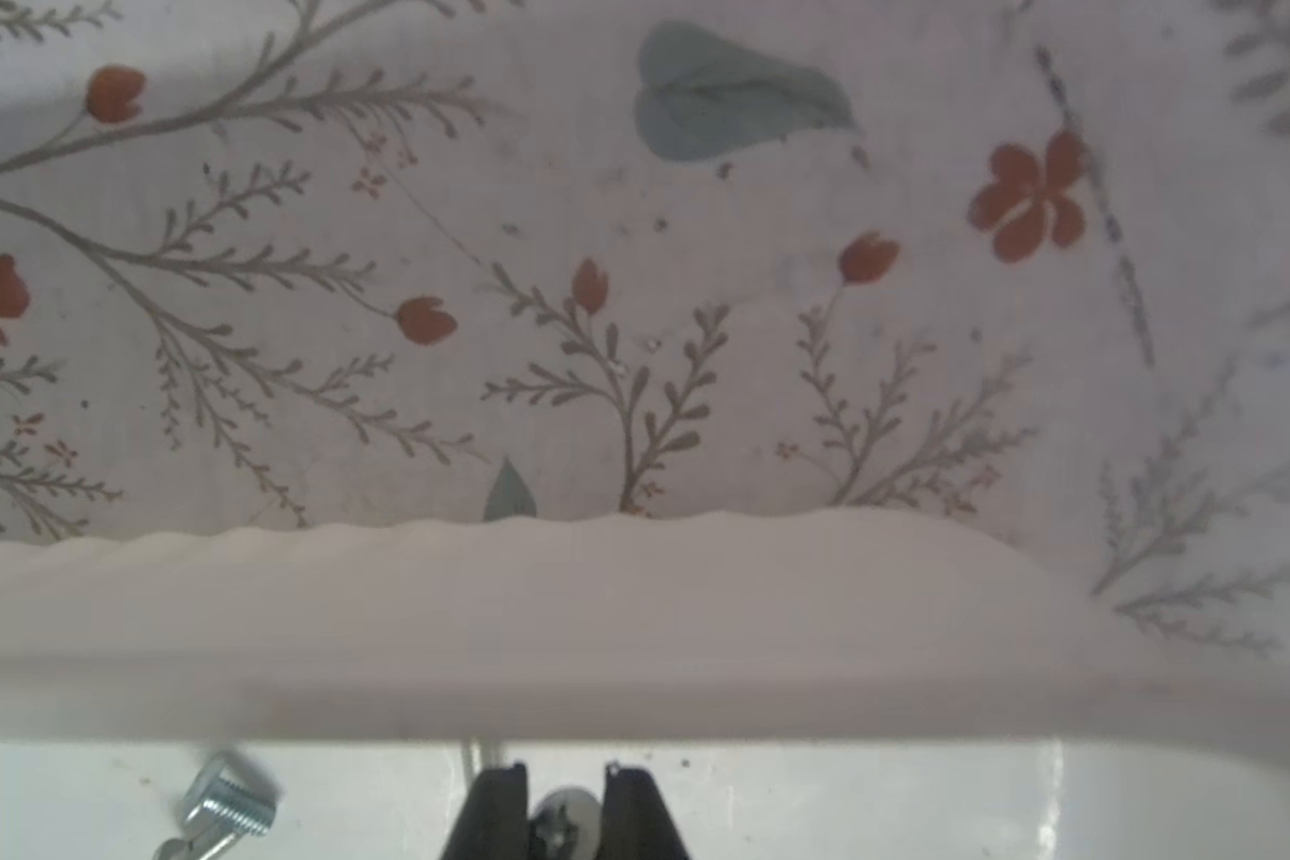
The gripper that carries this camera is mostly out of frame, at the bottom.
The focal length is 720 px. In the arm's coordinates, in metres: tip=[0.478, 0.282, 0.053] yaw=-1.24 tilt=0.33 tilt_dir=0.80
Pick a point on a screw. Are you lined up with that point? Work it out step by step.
Screw: pixel (563, 838)
Spot straight below the gripper: (566, 813)
Error right in the picture ≈ 0.000 m
Error up in the picture ≈ -0.003 m
Picture right, in the arm's axes = (cos(yaw), sin(yaw)) = (cos(-1.24), sin(-1.24)) = (0.325, -0.946)
Picture up, in the arm's axes = (-sin(yaw), cos(yaw)) = (0.946, 0.325)
Move = error right × picture right + error up × picture up = 0.000 × (0.325, -0.946) + (-0.003) × (0.946, 0.325) = (-0.003, -0.001) m
Goal = tip + move = (0.478, 0.282) + (-0.003, -0.001) = (0.475, 0.281) m
Length of the move = √((-0.003)² + (-0.001)²) = 0.003 m
Lined up (within 0.02 m)? 0.003 < 0.02, so yes
